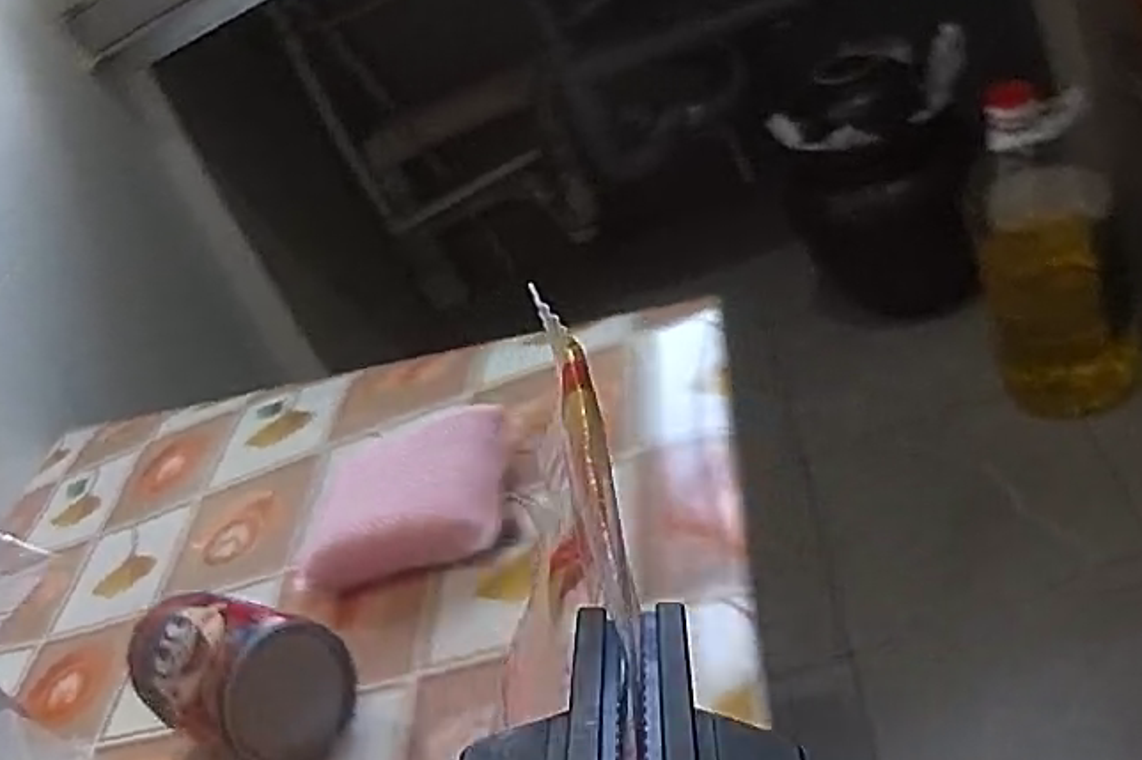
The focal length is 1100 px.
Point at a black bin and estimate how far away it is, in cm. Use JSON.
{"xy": [883, 192], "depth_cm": 122.0}
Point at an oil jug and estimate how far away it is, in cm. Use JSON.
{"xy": [1052, 263], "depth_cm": 102.6}
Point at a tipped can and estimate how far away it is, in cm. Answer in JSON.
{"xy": [245, 661], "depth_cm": 39.4}
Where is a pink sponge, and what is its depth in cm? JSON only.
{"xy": [414, 519], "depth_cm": 48.1}
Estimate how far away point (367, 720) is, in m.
0.42
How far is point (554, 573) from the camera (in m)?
0.46
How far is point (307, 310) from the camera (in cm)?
144.3
